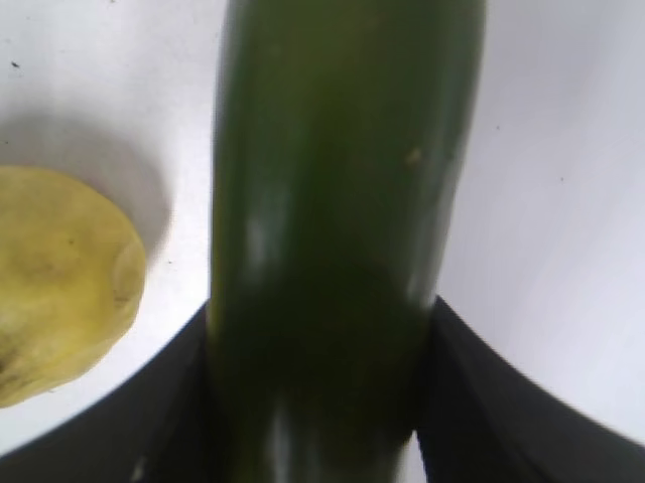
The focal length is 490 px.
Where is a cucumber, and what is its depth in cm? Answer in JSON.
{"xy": [343, 231], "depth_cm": 7.3}
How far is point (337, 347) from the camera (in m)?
0.08
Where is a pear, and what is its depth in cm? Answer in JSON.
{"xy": [60, 283], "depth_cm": 13.3}
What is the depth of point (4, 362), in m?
0.13
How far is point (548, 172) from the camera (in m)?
0.18
